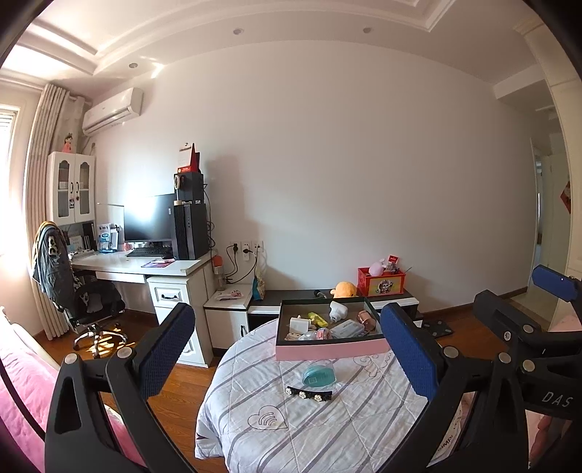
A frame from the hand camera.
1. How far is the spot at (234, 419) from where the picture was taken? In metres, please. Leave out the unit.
0.295
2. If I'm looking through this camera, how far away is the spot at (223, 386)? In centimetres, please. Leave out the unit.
38.0
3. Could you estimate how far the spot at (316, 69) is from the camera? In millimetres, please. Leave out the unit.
1480
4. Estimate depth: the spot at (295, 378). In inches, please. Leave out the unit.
16.3
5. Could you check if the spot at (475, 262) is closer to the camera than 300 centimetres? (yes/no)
Yes
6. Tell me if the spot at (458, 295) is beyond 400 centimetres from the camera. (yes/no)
No
